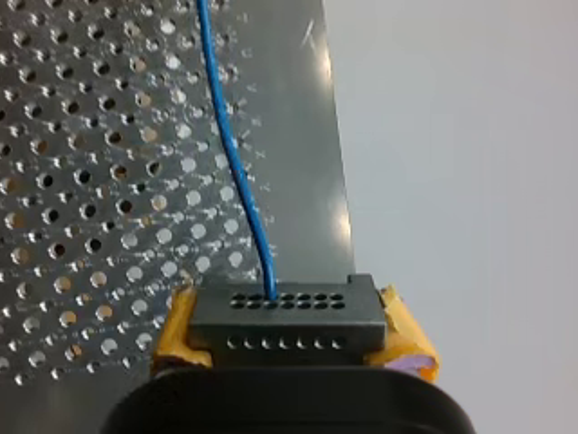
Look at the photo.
Camera-to-spot at pixel (x=177, y=214) range? Round it. Write numbers in words.
Answer: thirteen inches
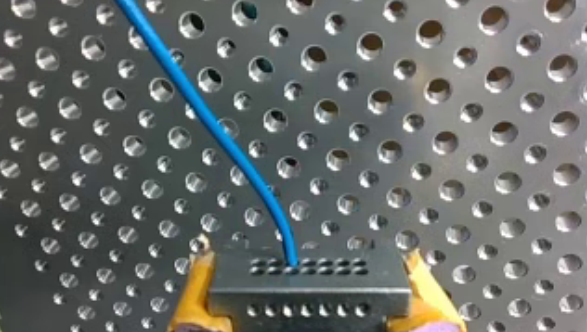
Camera-to-grey connector at (x=307, y=280) range? Round it. Write numbers in words.
Answer: four inches
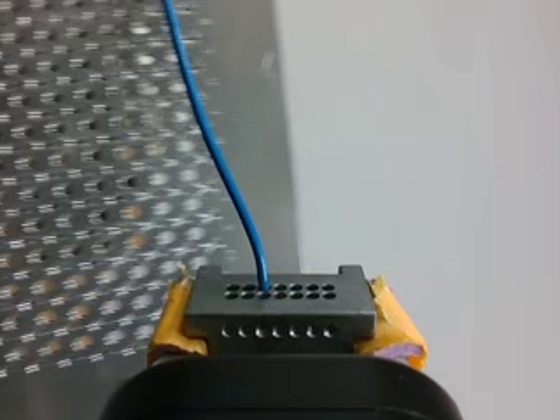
Camera-to-spot at pixel (x=77, y=193) range? Round it. Write numbers in words.
Answer: thirteen inches
